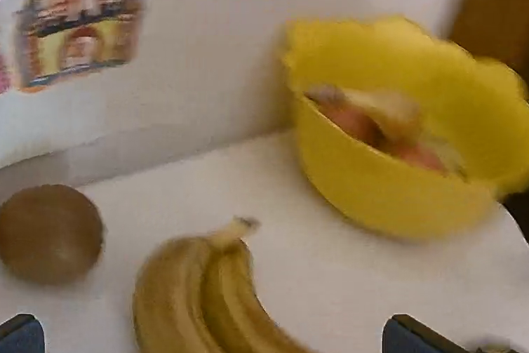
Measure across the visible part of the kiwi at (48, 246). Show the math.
Actual size ≈ 5.6 cm
Endpoints: (48, 184), (48, 284)
Size in the image = 284 - 184 = 100 px
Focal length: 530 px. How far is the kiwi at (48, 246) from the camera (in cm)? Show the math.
Depth = focal length × actual size / size in the image = 530 × 5.6 / 100 = 29.7 cm
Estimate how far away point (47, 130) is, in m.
0.32
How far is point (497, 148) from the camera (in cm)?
37.8
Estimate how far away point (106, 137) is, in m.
0.36
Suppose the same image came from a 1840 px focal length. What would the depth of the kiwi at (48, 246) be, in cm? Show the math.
Depth = focal length × actual size / size in the image = 1840 × 5.6 / 100 = 103.0 cm
